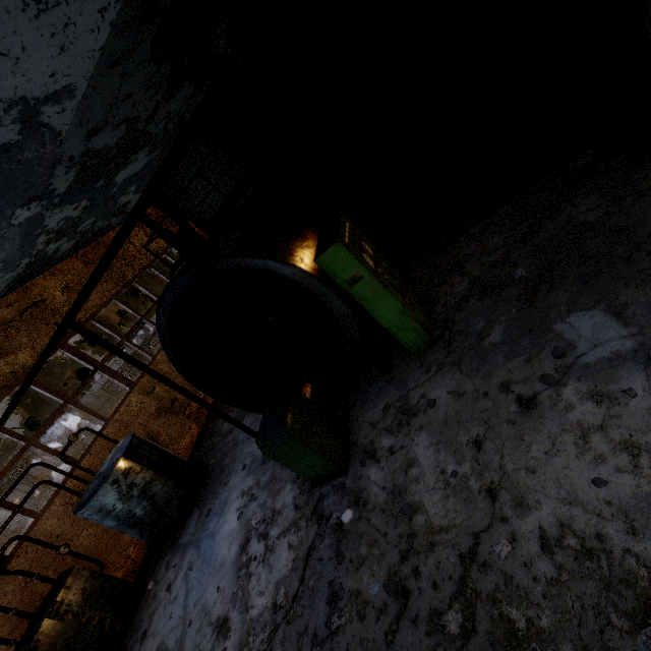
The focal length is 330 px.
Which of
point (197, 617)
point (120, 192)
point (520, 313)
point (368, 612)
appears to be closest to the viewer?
point (368, 612)

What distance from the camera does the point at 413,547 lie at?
143 inches

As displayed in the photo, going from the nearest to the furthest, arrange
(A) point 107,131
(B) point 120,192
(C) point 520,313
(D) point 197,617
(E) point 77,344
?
(C) point 520,313 < (D) point 197,617 < (A) point 107,131 < (B) point 120,192 < (E) point 77,344

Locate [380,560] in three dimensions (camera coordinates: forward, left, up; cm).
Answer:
(382, -65, -276)

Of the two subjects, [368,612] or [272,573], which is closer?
[368,612]

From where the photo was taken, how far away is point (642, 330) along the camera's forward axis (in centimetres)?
334

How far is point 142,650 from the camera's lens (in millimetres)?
6039

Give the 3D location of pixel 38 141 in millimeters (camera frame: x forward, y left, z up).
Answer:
(5824, 5142, 3285)

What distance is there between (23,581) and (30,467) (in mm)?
2266

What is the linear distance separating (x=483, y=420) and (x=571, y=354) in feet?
4.04

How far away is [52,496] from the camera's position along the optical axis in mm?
7828

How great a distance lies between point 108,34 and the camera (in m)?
5.37

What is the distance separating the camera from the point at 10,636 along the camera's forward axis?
6301 millimetres

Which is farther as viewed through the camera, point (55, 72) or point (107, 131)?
point (107, 131)

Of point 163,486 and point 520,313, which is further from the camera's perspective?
point 163,486

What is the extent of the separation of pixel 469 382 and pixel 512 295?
1.55m

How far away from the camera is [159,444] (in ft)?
33.6

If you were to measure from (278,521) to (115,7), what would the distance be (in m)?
8.68

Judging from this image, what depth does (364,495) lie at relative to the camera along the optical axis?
4.57 m

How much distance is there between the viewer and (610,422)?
10.00 feet

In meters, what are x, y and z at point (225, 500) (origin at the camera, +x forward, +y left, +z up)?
(7.25, 2.23, -3.91)

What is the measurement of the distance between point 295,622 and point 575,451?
391 centimetres

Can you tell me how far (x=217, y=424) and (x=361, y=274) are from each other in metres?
8.19
